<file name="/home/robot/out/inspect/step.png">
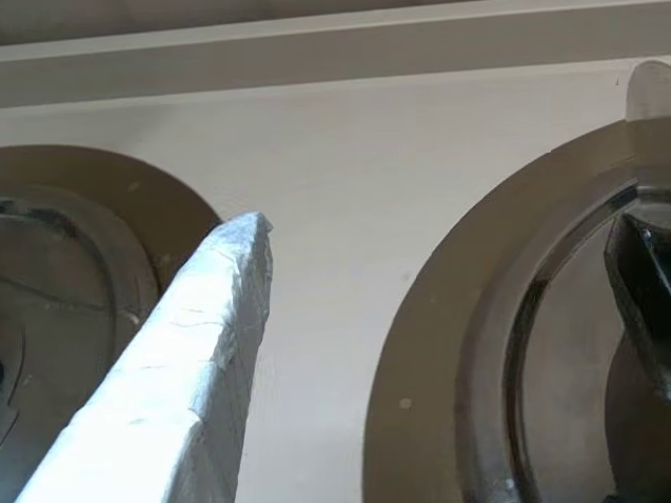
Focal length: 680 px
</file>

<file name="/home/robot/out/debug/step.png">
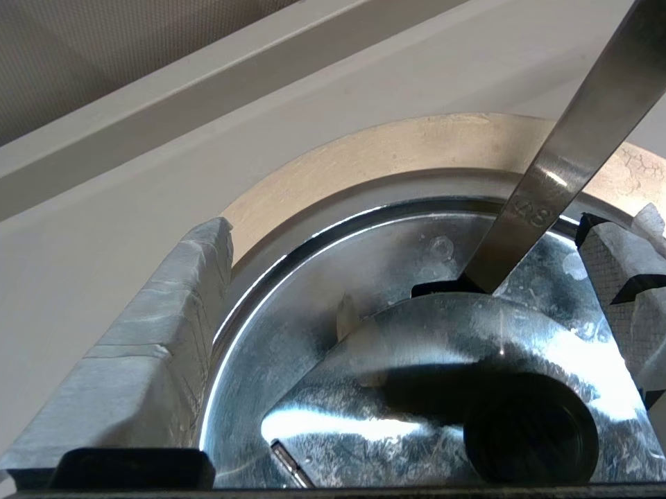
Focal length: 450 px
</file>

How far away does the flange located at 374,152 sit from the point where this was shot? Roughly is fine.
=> 20 centimeters
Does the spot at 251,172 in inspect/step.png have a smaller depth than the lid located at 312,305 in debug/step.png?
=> no
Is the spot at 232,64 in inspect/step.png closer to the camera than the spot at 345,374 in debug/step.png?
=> no
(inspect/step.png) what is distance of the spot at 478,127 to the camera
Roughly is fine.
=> 30 centimeters
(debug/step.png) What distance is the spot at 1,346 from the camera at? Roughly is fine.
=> 24 centimeters
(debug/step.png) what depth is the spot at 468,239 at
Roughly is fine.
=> 18 centimeters
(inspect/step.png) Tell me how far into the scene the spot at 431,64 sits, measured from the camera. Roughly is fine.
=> 34 centimeters
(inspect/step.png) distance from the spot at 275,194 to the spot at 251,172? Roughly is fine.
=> 2 centimeters
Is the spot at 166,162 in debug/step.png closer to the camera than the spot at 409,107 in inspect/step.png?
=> yes
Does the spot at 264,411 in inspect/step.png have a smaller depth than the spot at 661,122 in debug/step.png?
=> no
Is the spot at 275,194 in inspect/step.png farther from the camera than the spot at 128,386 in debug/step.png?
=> yes
